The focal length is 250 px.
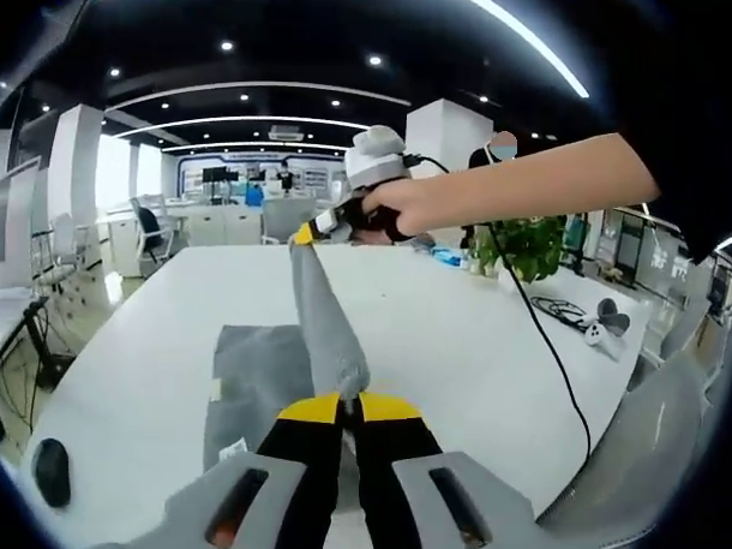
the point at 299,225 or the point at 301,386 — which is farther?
the point at 299,225

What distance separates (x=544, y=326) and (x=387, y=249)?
0.80m

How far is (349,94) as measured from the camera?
3.67 metres

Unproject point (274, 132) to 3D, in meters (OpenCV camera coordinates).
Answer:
(-2.312, -3.614, 5.454)

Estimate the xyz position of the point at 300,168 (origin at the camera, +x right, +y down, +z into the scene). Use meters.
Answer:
(-1.690, -2.753, 6.077)

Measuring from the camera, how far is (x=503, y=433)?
25.1 centimetres

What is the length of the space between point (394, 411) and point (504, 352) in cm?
45.6

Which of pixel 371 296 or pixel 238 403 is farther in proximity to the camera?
pixel 371 296

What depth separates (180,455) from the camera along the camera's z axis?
6.42 inches

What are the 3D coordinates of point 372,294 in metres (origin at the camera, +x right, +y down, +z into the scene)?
(0.017, 0.053, 0.666)

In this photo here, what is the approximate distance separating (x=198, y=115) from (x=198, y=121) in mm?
190

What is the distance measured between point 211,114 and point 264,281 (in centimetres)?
550.1

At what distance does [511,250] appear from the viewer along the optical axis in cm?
77.2

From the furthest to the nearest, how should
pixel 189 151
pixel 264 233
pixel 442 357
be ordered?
pixel 189 151, pixel 264 233, pixel 442 357

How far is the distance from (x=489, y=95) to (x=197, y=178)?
7.02m

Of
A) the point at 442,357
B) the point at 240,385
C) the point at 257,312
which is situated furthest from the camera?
the point at 257,312

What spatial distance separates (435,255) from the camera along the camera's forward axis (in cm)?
116.9

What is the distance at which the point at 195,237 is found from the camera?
2340mm

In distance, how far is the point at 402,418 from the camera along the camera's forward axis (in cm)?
8.3

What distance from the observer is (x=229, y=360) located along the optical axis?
1.105ft

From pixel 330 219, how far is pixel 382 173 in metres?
0.08

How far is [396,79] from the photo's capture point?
291.2cm

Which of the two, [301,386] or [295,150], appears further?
[295,150]
